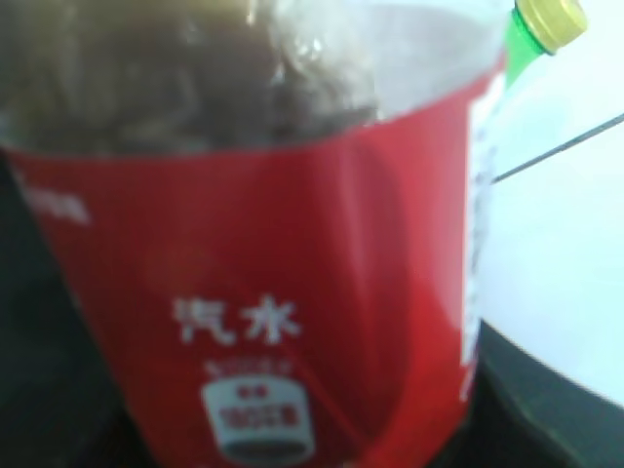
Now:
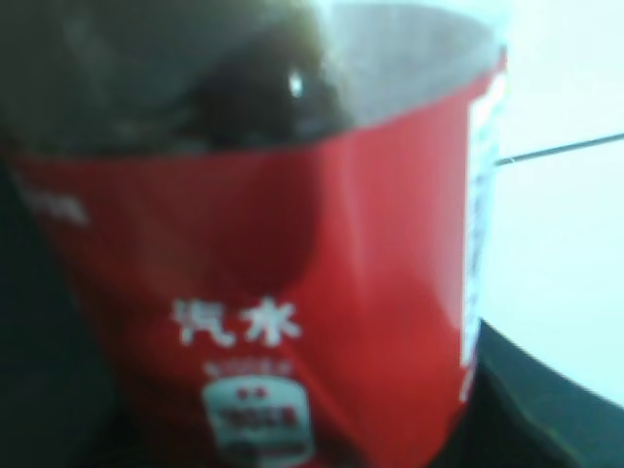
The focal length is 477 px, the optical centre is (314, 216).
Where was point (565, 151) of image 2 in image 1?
out of view
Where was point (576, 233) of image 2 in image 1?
out of view
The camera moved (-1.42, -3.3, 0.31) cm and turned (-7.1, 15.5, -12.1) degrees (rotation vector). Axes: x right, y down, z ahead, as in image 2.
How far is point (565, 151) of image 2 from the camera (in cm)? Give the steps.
Same point in image 1: out of view, so can't triangulate
Estimated depth ≈ 31.9 cm
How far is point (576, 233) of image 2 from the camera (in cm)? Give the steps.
Same point in image 1: out of view, so can't triangulate
Estimated depth ≈ 32.5 cm
